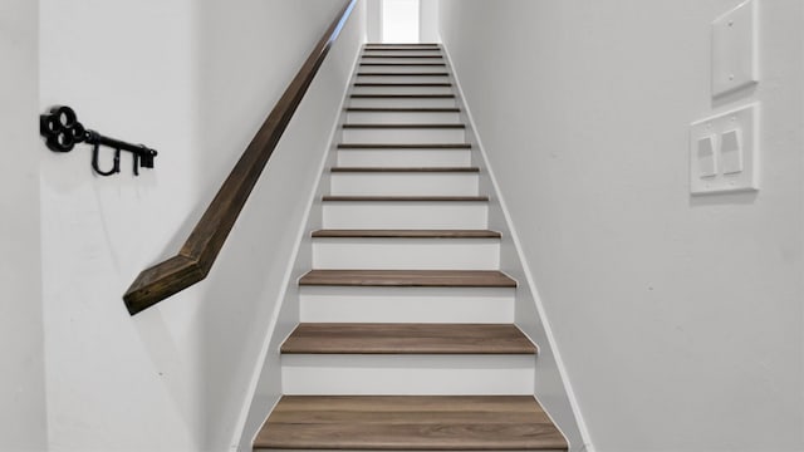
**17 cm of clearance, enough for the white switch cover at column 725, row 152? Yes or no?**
Yes.

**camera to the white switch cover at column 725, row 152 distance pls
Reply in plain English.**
The white switch cover at column 725, row 152 appears at a camera distance of 28.6 in.

